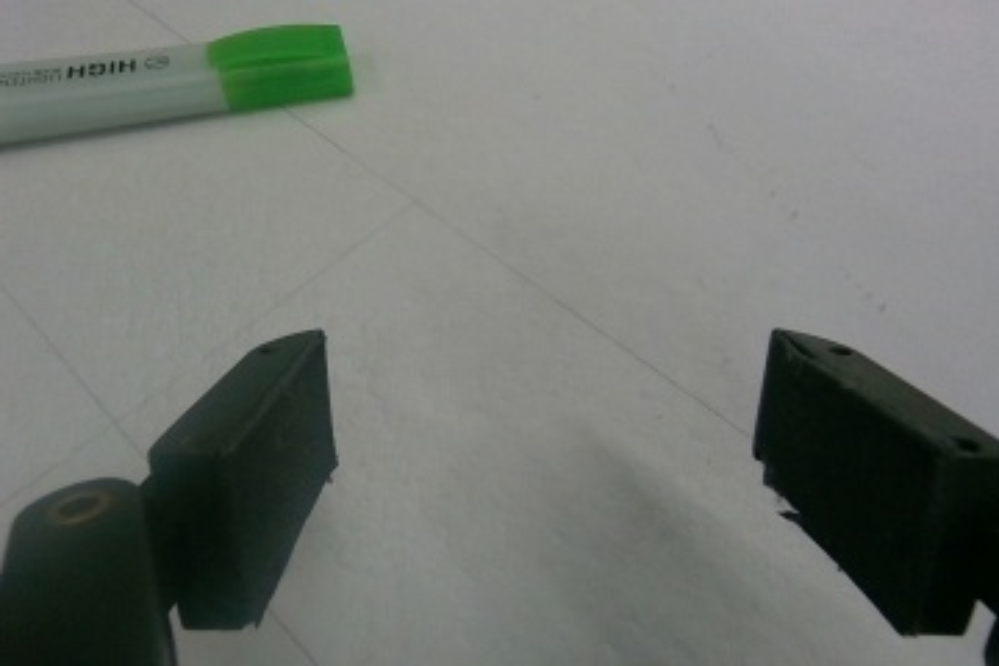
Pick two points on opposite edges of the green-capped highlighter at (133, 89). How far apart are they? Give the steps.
Real size ≈ 2.1 cm
Edge pixels: (128, 53), (138, 124)
Size in the image = √((138 - 128)² + (124 - 53)²) = 72 px
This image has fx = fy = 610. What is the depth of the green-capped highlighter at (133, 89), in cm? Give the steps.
Distance = focal length × real size / size in the image = 610 × 2.1 / 72 = 17.8 cm
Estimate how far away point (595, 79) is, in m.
0.208
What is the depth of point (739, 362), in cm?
14.9
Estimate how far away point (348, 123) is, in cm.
19.1
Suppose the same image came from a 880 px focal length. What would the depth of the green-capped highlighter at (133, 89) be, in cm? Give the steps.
Distance = focal length × real size / size in the image = 880 × 2.1 / 72 = 25.7 cm
